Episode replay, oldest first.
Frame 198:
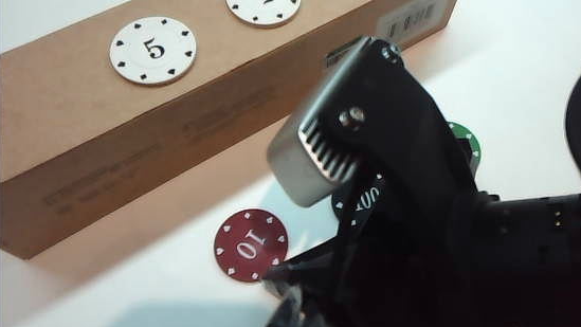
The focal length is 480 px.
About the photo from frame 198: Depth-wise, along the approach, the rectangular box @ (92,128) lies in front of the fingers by 12 centimeters.
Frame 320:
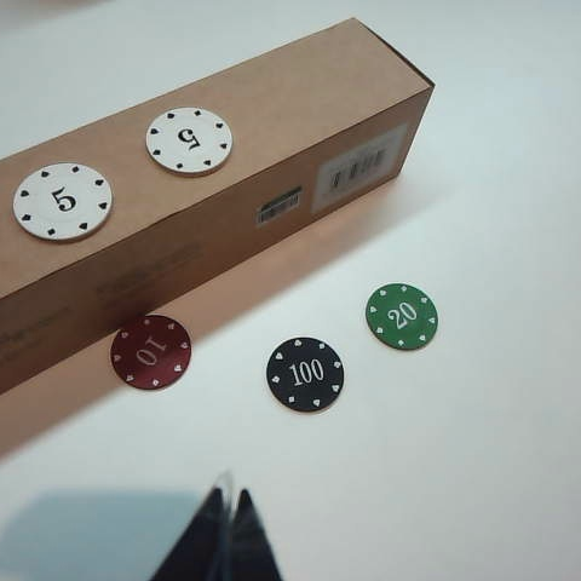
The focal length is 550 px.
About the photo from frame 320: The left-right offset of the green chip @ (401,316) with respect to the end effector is 7 centimeters right.
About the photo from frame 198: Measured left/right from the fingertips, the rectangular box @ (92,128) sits 10 centimeters left.
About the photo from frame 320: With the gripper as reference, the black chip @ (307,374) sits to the right.
